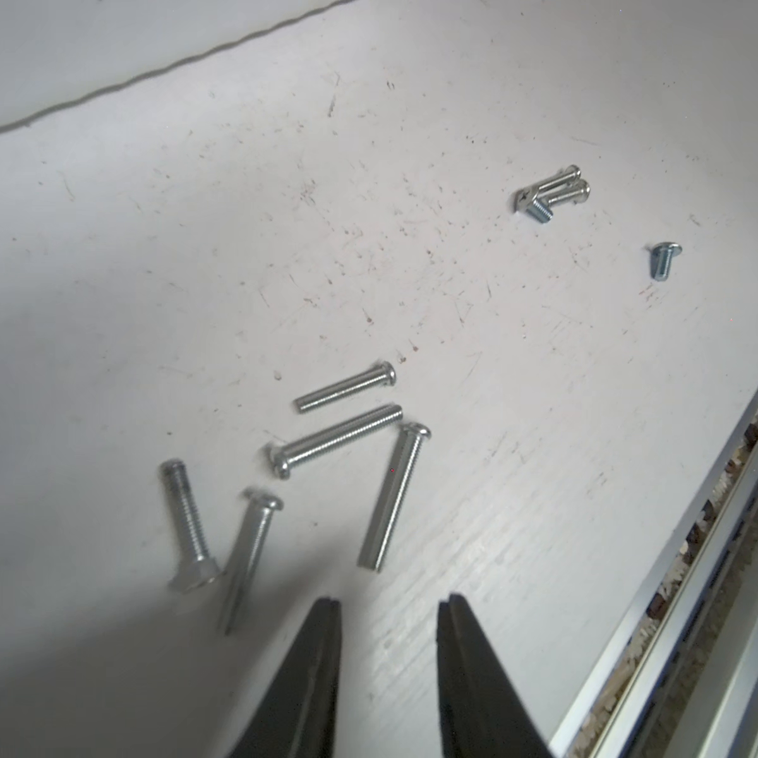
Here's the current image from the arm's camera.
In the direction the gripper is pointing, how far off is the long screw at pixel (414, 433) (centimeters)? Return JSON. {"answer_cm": 5.6}
